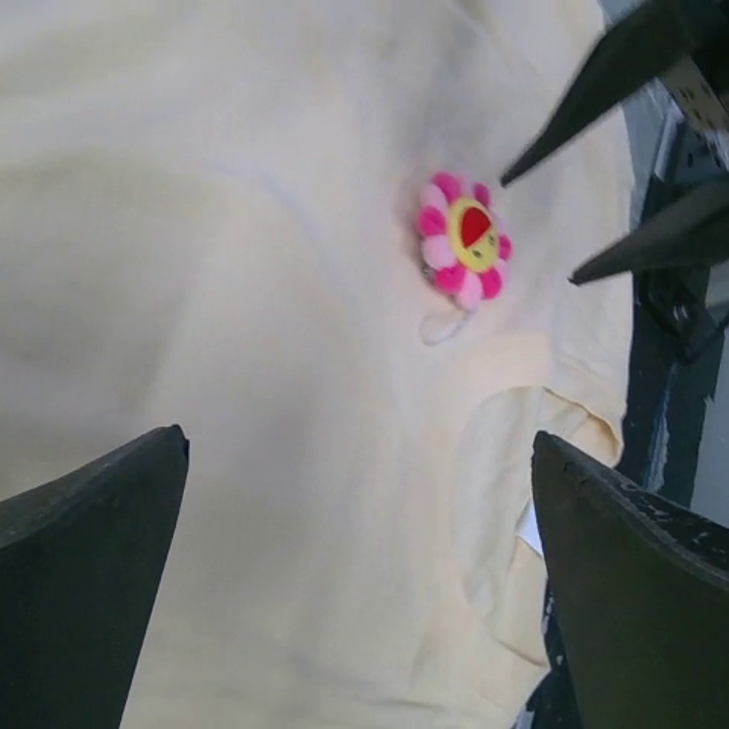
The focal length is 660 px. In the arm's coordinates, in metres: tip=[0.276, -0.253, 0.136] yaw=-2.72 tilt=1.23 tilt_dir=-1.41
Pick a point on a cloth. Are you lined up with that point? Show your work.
Cloth: pixel (78, 190)
Where the gripper would land if it went straight down: (178, 480)
Gap right in the image ≈ -0.048 m
Gap up in the image ≈ 0.103 m
Image right, in the arm's axes = (cos(yaw), sin(yaw)) = (cos(-2.72), sin(-2.72)) = (-0.912, -0.409)
Image up, in the arm's axes = (-sin(yaw), cos(yaw)) = (0.409, -0.912)
Move = gap right × image right + gap up × image up = -0.048 × (-0.912, -0.409) + 0.103 × (0.409, -0.912) = (0.086, -0.074) m
New position = tip + move = (0.276, -0.253) + (0.086, -0.074) = (0.362, -0.327) m
Distance to move = √(0.086² + (-0.074)²) = 0.113 m
Lined up (within 0.02 m)? 0.113 ≥ 0.02, so no
